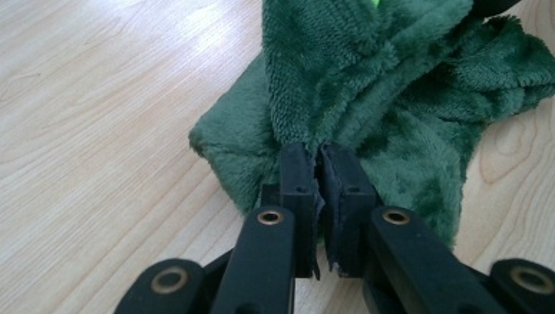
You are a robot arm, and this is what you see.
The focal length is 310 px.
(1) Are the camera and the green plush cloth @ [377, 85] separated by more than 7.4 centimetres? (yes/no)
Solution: yes
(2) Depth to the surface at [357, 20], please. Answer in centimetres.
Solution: I'd estimate 10.3 centimetres.
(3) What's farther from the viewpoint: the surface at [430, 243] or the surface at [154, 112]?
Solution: I think the surface at [154, 112].
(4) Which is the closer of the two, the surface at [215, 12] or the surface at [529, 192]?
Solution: The surface at [529, 192] is nearer the lens.
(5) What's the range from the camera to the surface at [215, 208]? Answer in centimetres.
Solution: Its depth is about 15.8 centimetres.
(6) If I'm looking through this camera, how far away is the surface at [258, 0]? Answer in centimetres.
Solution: I'd estimate 24.1 centimetres.
